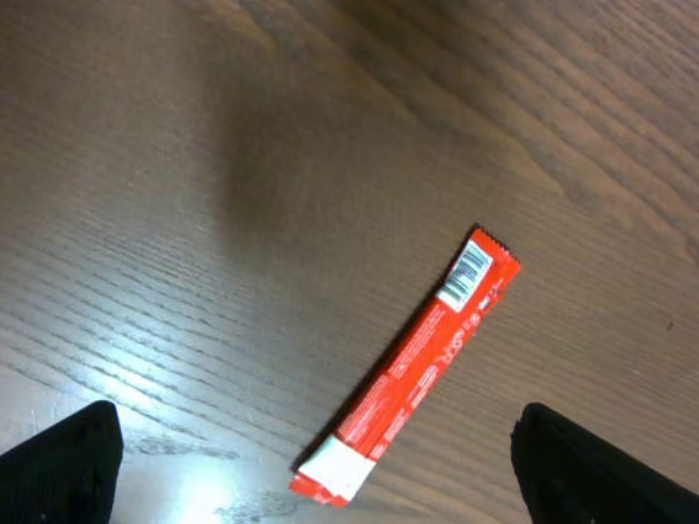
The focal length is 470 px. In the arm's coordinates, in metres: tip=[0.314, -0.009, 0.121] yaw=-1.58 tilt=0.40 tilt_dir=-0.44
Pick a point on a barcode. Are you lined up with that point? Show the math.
Barcode: pixel (474, 264)
Spot straight below the gripper: (262, 309)
Gap right in the image ≈ 0.102 m
Gap up in the image ≈ 0.022 m
Image right, in the arm's axes = (cos(yaw), sin(yaw)) = (cos(-1.58), sin(-1.58)) = (-0.009, -1.000)
Image up, in the arm's axes = (-sin(yaw), cos(yaw)) = (1.000, -0.009)
Move = gap right × image right + gap up × image up = 0.102 × (-0.009, -1.000) + 0.022 × (1.000, -0.009) = (0.021, -0.102) m
New position = tip + move = (0.314, -0.009) + (0.021, -0.102) = (0.335, -0.111) m
Distance to move = √(0.021² + (-0.102)²) = 0.104 m
Lined up (within 0.02 m)? 0.104 ≥ 0.02, so no
